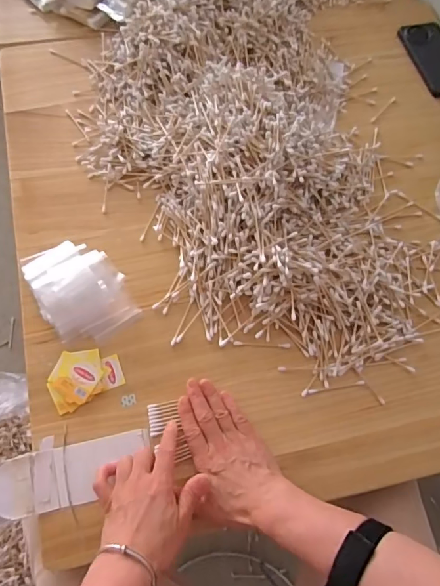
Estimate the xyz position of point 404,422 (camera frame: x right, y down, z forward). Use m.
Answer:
(0.203, 0.144, 0.494)

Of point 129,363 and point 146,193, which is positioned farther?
point 146,193

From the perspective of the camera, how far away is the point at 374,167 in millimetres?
632

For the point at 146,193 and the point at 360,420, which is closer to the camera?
the point at 360,420

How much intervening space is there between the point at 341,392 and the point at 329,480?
96 mm

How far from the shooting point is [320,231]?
0.569m

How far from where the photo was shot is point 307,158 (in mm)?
575

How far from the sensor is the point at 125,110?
63.6 cm

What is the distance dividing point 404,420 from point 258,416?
0.161 m

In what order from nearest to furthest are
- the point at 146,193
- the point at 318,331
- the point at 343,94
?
the point at 318,331 < the point at 146,193 < the point at 343,94

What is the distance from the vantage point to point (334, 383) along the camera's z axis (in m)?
0.515

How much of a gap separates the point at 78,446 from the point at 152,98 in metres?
0.482

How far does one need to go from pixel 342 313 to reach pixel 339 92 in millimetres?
369

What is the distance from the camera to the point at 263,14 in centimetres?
68.7

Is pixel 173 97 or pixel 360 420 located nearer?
pixel 360 420

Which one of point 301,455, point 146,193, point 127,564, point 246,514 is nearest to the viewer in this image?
point 127,564

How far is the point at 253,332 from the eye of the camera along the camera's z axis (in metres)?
0.532

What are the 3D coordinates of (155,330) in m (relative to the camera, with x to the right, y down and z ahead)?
(-0.079, 0.046, 0.530)

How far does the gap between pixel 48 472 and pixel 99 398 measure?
3.63 inches

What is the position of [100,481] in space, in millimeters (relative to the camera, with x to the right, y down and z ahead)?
(-123, 194, 441)

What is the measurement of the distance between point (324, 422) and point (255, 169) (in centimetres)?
31.2

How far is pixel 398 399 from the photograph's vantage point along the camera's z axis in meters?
0.506

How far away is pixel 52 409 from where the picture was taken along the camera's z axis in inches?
18.99
